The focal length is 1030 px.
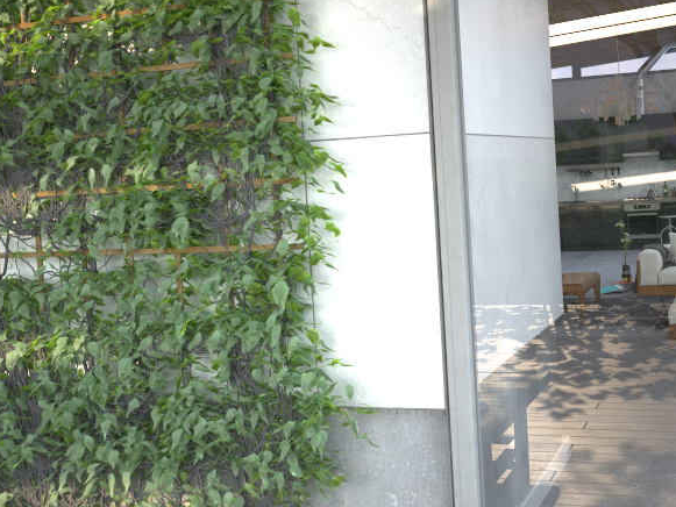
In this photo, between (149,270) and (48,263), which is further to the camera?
(48,263)

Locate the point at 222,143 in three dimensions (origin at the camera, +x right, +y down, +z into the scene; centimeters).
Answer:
(-40, -38, 356)

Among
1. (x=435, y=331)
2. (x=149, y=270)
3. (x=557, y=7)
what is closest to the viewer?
(x=557, y=7)

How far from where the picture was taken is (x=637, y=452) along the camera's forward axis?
3.30 metres

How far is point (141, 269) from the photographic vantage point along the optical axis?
12.2 feet

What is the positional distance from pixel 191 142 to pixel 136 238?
0.44 metres

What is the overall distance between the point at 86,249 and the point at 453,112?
1.45 meters

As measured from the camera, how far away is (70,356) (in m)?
3.85

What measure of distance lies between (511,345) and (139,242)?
57.3 inches

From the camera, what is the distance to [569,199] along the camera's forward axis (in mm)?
3307

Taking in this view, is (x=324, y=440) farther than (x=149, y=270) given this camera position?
No

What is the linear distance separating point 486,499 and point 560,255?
87cm

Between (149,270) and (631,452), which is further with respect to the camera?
(149,270)

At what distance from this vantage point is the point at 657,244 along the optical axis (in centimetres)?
321

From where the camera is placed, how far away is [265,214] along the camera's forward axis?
3.45m

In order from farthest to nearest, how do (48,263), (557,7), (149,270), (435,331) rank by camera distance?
1. (48,263)
2. (149,270)
3. (435,331)
4. (557,7)

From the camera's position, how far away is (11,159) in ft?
12.5

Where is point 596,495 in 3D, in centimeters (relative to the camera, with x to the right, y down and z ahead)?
(84, 79, 337)

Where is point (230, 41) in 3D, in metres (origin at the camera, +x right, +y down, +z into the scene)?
(-0.38, -0.76, 3.70)

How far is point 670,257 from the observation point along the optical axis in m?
3.20

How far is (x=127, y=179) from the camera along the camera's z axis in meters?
3.76

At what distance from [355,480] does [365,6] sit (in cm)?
168

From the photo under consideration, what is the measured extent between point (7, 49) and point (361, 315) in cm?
167
